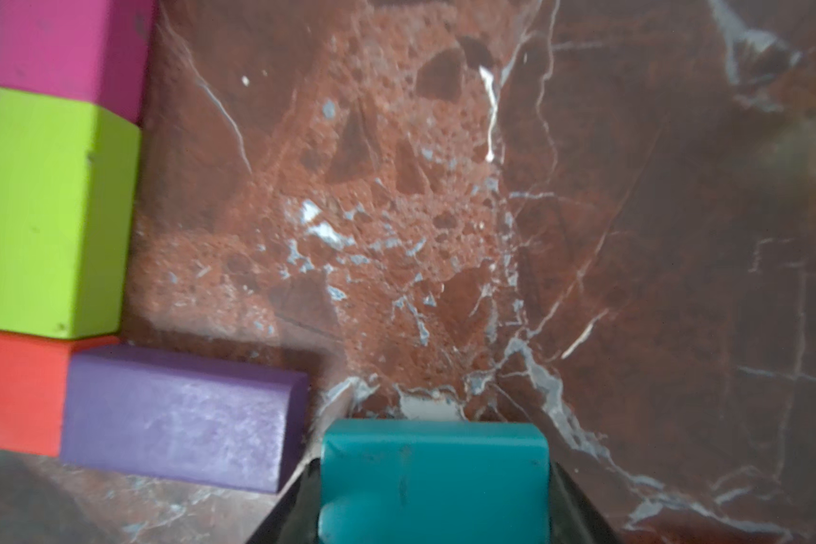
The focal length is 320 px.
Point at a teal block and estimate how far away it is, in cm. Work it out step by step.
Pixel: (427, 488)
Endpoints: (321, 486), (547, 492)
Apparent size = sqrt((547 - 321)^2 + (492 - 486)^2) = 226 px
Actual size ≈ 6.0 cm
Depth = focal length * actual size / apparent size = 320 * 6.0 / 226 = 8.5 cm
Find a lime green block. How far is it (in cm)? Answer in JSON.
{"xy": [60, 150], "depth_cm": 8.5}
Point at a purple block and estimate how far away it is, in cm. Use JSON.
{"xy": [169, 415], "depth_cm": 8.7}
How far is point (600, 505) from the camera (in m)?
0.10
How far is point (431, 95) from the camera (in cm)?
10.1
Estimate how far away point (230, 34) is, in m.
0.10
